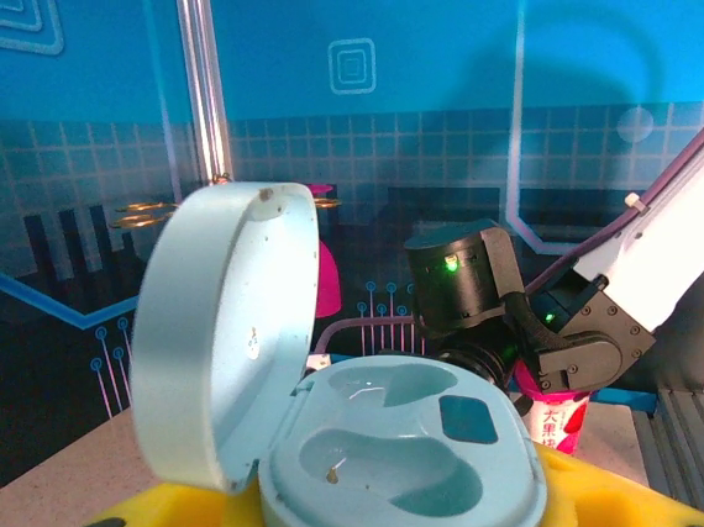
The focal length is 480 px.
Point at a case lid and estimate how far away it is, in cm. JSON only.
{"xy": [251, 270], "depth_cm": 7.6}
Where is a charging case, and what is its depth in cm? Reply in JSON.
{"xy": [397, 469], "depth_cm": 6.9}
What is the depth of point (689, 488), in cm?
52.1
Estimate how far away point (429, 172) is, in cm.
73.0
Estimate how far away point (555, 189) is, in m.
0.680
